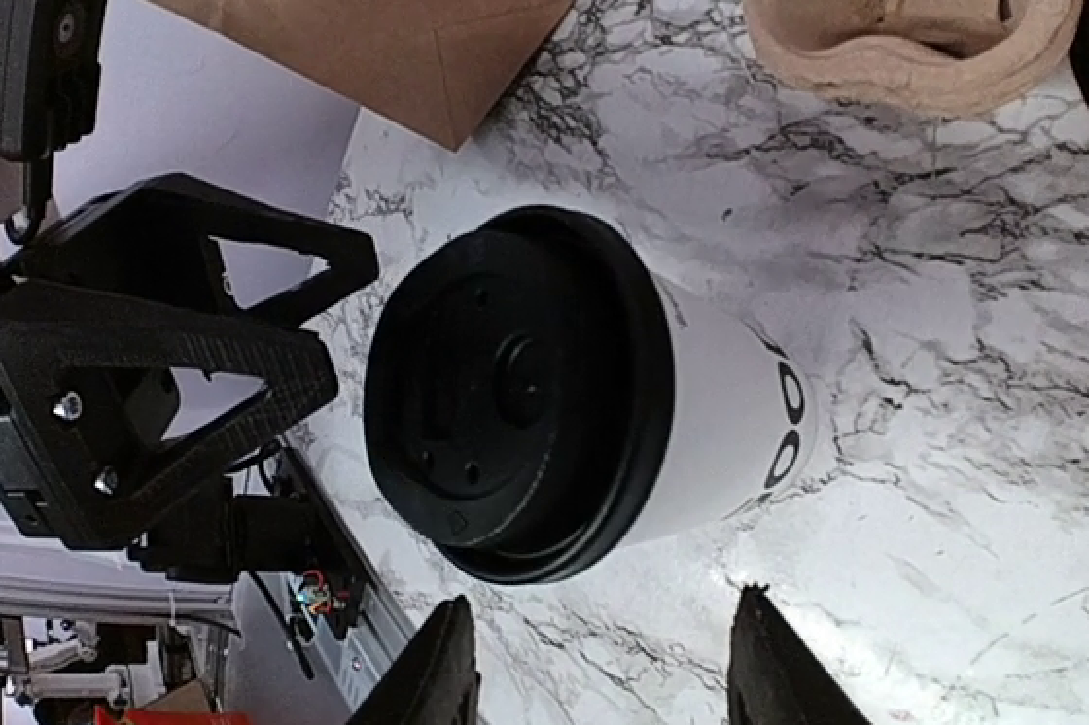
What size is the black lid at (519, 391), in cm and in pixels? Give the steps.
True size ≈ 8.2 cm
Opposite edges: (519, 210), (519, 582)
Apparent size = 582 - 210 = 372 px
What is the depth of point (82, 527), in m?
0.122
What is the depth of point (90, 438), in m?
0.121
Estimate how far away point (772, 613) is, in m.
0.083
